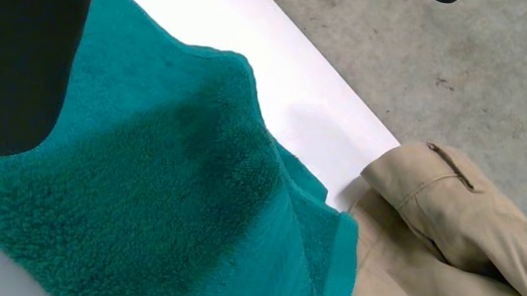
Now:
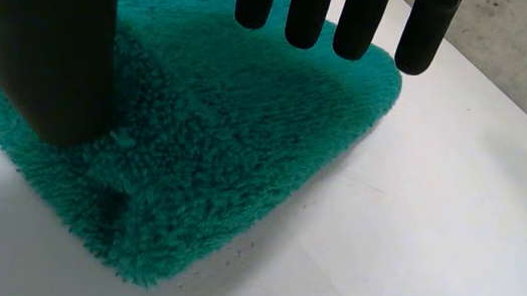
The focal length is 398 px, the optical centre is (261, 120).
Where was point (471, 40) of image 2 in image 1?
[316, 28]
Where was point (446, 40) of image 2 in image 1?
[295, 27]
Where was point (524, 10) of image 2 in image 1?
[358, 3]
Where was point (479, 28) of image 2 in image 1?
[323, 17]
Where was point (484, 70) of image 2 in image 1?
[327, 57]
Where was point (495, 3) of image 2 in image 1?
out of view
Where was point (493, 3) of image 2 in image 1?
out of view
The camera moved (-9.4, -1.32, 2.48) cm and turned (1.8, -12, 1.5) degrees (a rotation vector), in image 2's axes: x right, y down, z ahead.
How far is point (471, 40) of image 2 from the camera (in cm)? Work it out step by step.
Same point in image 1: (316, 28)
Lens distortion: small
Without the rotation = (316, 28) rotated by (-1.8, 12, -1.5) degrees = (402, 34)
Shift in x = 402 - 471 = -69 px
Pixels from centre = 402 - 261 = 141 px
Depth = (focal length * move right - pixels from centre * move ahead) / shift = (398 * (-9.4) - 141 * 2.48) / (-69) = (-3741.2 - 349.68) / (-69) = -4090.88 / (-69) = 59.3 cm
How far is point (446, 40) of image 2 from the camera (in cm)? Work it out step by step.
Same point in image 1: (295, 27)
Lens distortion: small
Without the rotation = (295, 27) rotated by (-1.8, 12, -1.5) degrees = (379, 35)
Shift in x = 379 - 446 = -67 px
Pixels from centre = 379 - 261 = 118 px
Depth = (focal length * move right - pixels from centre * move ahead) / shift = (398 * (-9.4) - 118 * 2.48) / (-67) = (-3741.2 - 292.64) / (-67) = -4033.84 / (-67) = 60.2 cm
